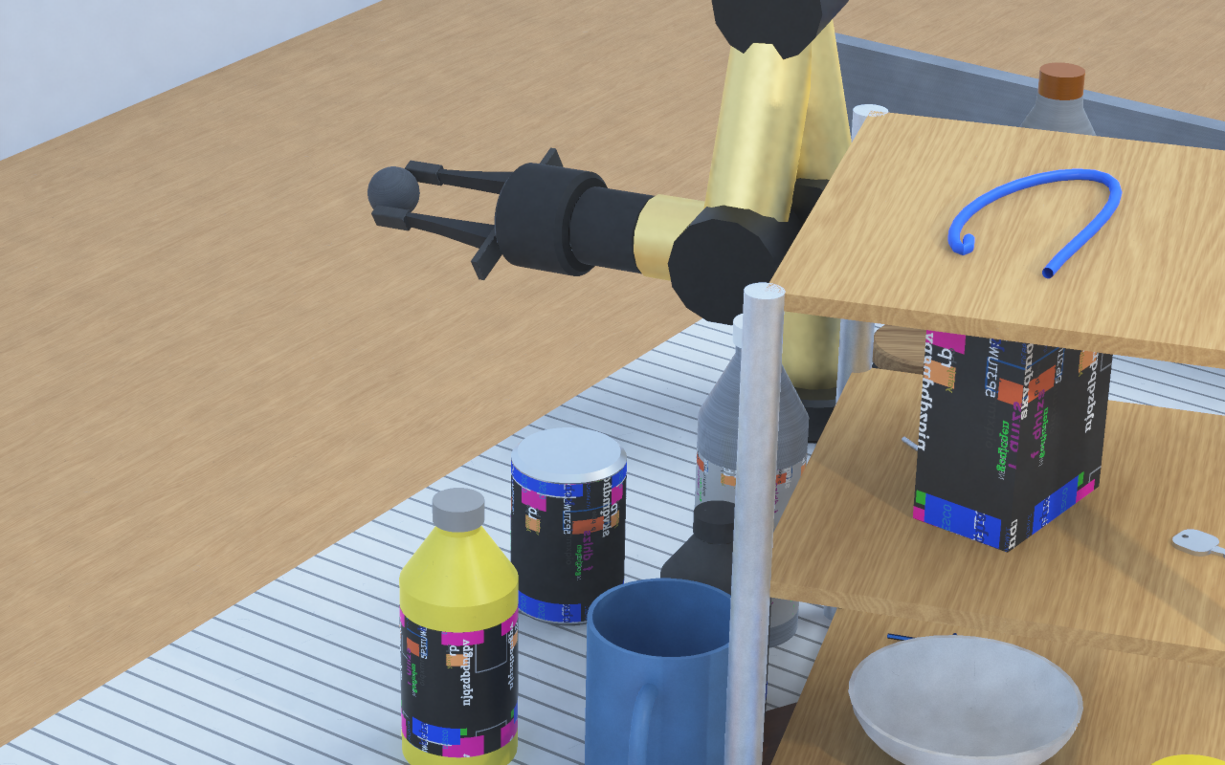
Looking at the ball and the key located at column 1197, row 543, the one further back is the ball.
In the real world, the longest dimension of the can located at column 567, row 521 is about 0.13 m.
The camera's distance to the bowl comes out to 1.73 m.
